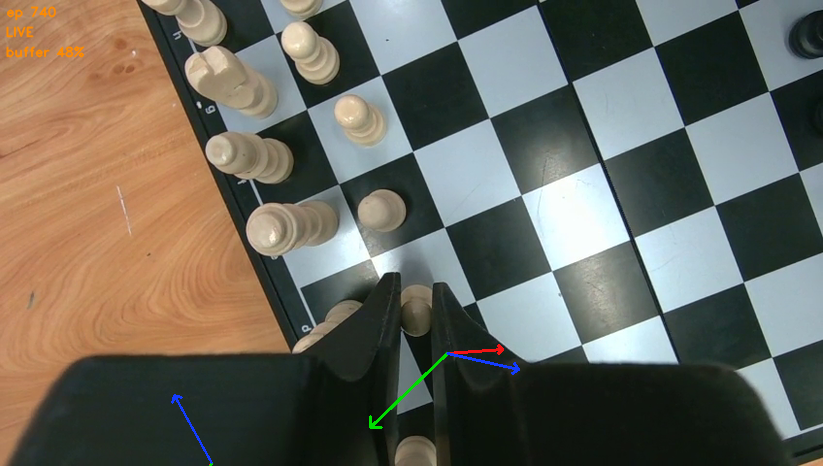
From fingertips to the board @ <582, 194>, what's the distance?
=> About 2.8 inches.
